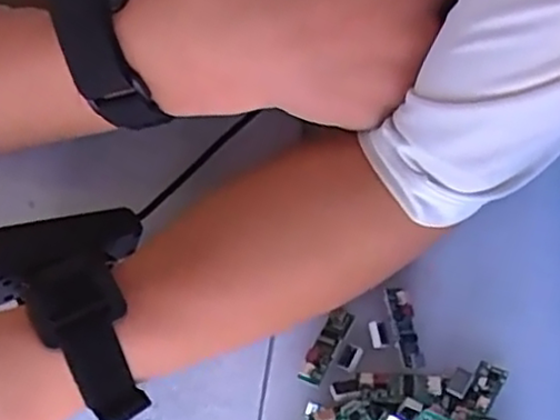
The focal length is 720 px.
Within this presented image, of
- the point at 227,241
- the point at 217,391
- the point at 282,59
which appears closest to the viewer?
the point at 282,59

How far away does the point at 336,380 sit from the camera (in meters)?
0.341

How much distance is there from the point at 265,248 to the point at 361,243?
0.042 metres

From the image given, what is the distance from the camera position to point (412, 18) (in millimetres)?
295

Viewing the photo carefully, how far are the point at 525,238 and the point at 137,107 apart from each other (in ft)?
0.694

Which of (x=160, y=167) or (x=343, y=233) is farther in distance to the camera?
(x=160, y=167)

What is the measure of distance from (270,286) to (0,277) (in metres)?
0.115

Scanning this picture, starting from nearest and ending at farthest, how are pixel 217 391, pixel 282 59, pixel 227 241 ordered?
pixel 282 59 → pixel 227 241 → pixel 217 391

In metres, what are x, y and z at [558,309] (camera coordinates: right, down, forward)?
(0.140, 0.050, 0.364)

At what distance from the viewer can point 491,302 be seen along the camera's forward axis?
36.4 centimetres

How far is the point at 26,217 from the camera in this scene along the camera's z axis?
0.366 m

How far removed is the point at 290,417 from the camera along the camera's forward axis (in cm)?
34.4

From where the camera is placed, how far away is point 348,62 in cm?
28.4

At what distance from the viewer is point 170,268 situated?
29.3 centimetres

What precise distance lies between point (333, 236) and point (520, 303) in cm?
12.1

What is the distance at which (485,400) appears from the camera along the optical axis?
33.9 centimetres

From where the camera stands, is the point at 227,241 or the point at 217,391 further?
the point at 217,391

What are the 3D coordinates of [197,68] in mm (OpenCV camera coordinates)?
(-31, -53, 268)

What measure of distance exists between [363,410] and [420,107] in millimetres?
139

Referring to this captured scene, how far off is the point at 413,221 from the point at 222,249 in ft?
0.273

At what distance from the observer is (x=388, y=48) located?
0.955 ft

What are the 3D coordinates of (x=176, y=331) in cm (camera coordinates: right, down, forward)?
(-4.2, 4.9, 28.8)

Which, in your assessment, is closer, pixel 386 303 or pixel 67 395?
pixel 67 395
